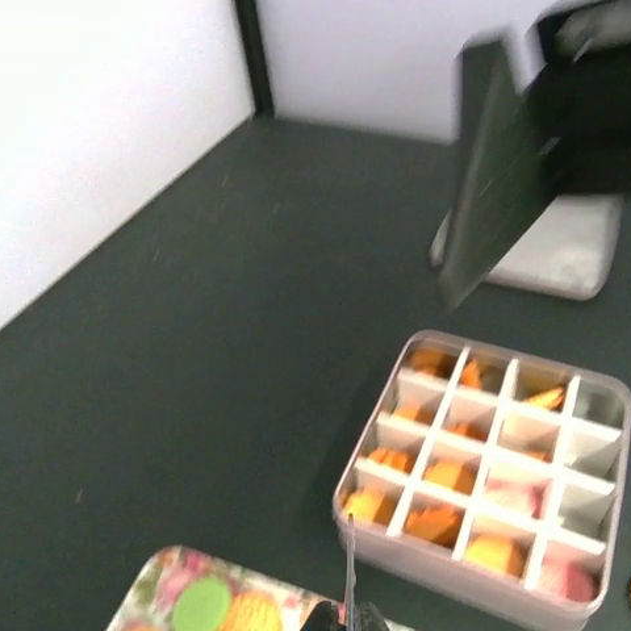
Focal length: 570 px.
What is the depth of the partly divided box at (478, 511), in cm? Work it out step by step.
Real span: about 19.3 cm
Edges: (455, 597), (522, 354)
Span in pixels = sqrt((522 - 455)^2 + (597 - 354)^2) = 252 px
Distance = focal length * real span / span in pixels = 570 * 19.3 / 252 = 43.7 cm
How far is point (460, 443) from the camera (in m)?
0.43
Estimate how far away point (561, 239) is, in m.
0.65
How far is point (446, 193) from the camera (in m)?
0.74
